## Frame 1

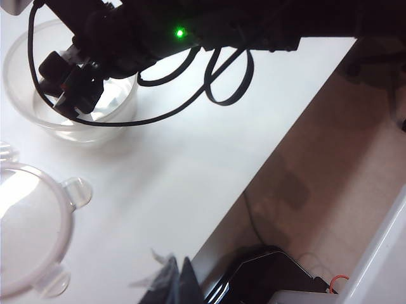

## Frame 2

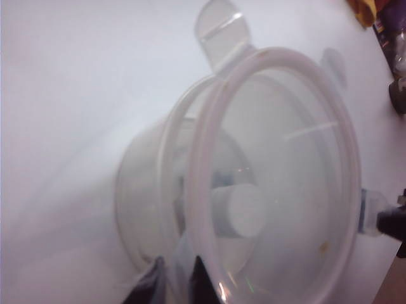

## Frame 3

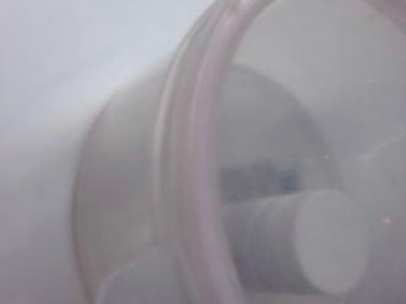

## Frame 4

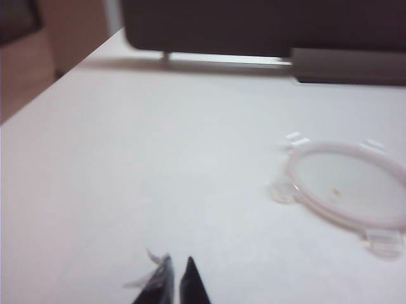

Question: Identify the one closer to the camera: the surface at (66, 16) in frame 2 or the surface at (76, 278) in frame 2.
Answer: the surface at (76, 278) in frame 2

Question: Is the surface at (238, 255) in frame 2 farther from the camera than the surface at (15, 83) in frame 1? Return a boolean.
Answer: false

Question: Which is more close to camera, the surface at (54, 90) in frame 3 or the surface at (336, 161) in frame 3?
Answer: the surface at (54, 90) in frame 3

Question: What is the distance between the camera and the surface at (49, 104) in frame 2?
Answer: 175 mm

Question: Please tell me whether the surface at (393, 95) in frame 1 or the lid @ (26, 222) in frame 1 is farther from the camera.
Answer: the surface at (393, 95) in frame 1

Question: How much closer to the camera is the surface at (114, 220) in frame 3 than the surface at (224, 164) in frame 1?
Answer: 220 mm

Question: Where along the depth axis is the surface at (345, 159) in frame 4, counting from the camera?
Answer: 395 mm

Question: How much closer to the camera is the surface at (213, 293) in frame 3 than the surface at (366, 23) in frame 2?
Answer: 434 mm

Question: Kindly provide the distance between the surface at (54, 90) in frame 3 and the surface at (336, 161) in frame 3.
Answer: 143 mm

